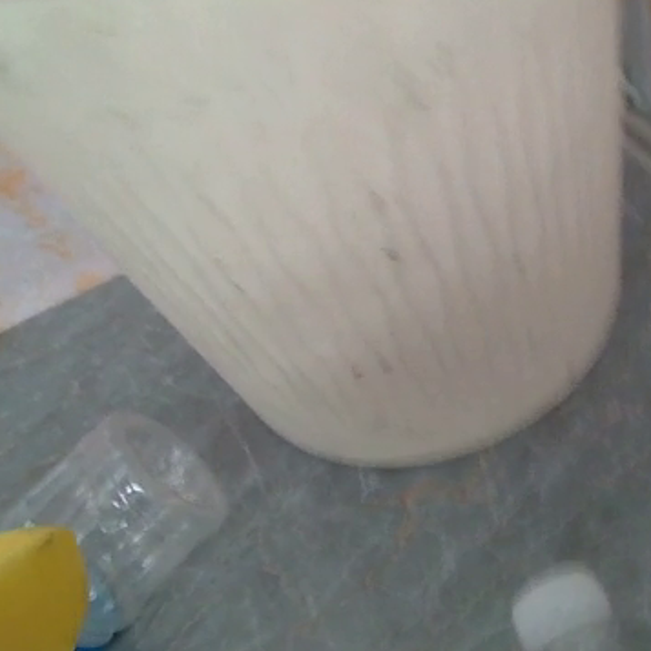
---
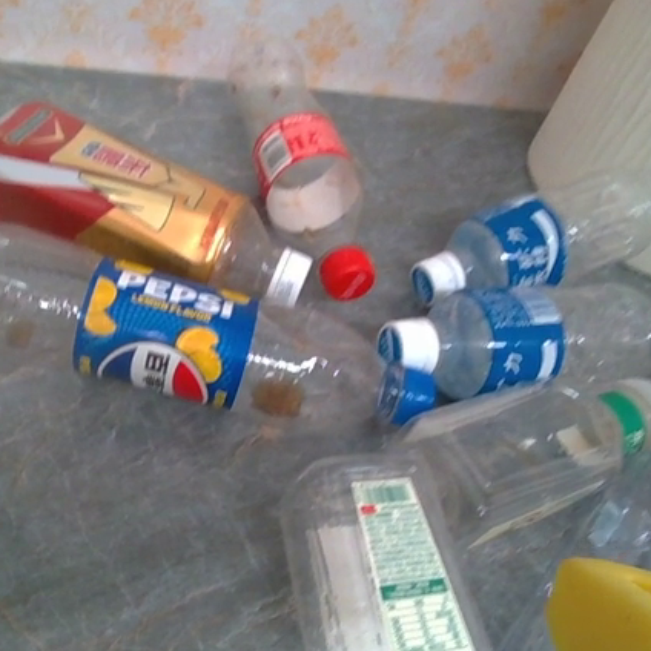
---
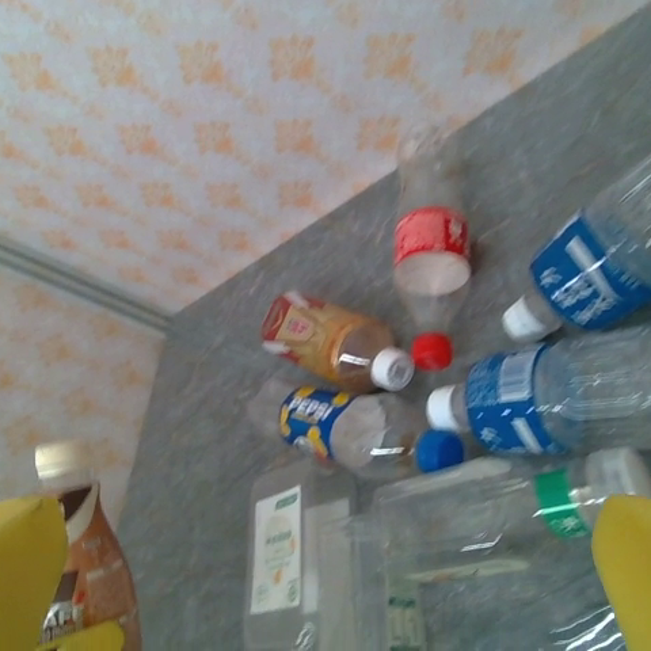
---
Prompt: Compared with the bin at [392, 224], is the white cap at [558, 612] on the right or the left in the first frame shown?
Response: right

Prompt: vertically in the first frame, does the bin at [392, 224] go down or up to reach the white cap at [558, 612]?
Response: down

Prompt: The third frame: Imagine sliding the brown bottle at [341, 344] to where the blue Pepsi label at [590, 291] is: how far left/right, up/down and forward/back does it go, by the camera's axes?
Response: right 0.141 metres, then up 0.037 metres, then back 0.134 metres

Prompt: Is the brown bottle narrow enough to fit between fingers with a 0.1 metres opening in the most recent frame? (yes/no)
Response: yes

